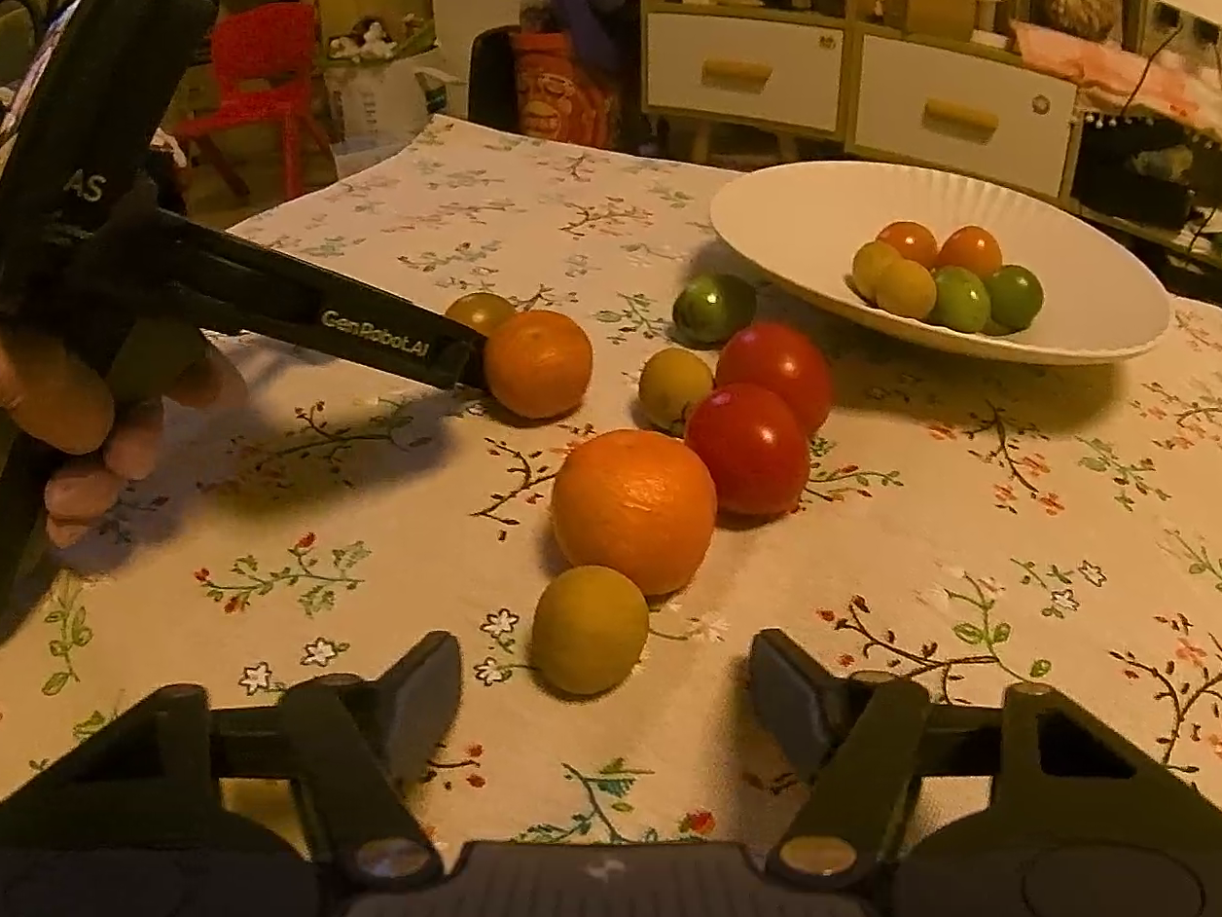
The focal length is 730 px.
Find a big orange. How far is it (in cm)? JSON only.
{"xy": [632, 494], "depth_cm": 16.8}
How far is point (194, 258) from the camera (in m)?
0.140
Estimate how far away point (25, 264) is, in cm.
11.1
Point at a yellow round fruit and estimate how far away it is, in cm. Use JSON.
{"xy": [589, 621], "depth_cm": 15.2}
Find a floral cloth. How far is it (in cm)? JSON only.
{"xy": [1162, 537], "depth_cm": 18.3}
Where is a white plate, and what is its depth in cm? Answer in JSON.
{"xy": [800, 221], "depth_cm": 32.4}
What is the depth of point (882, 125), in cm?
102.6
